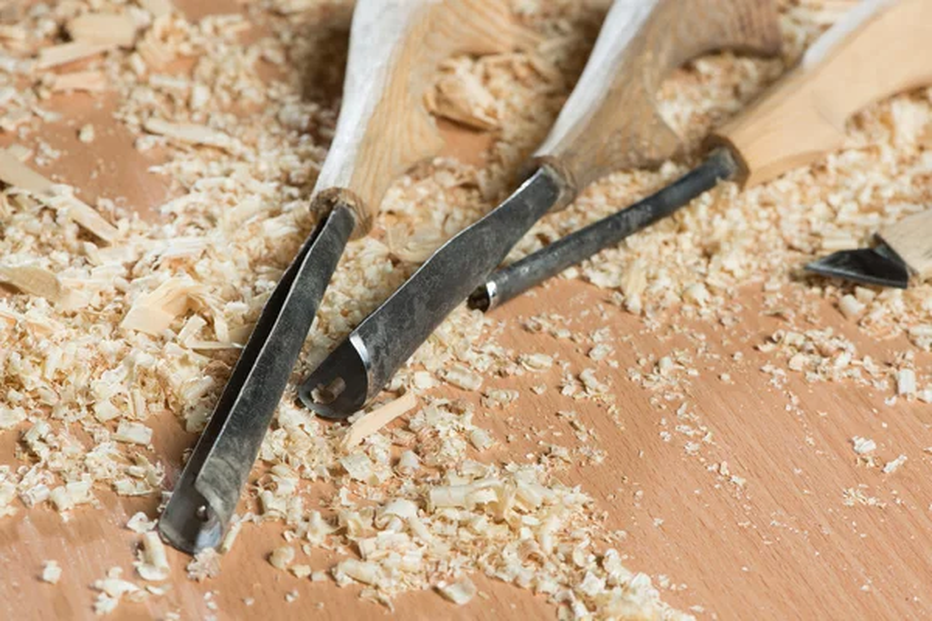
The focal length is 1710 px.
The physical length of the scattered wood chip at pixel column 188, row 134 comes to roughly 2.7 centimeters.
Width-wise, the scattered wood chip at pixel column 188, row 134 comes in at 0.6 centimeters.
The maximum extent of the wood shaving at pixel column 69, row 53 is roughly 2.4 centimeters.
The object referred to as the chisel tip at pixel column 864, row 267 is roughly 2.8 centimeters long.
In the comparison between the dark metal blade at pixel column 252, row 395 and the chisel tip at pixel column 864, row 267, the closer to the camera is the dark metal blade.
The physical width of the dark metal blade at pixel column 252, row 395 comes out to 1.3 centimeters.
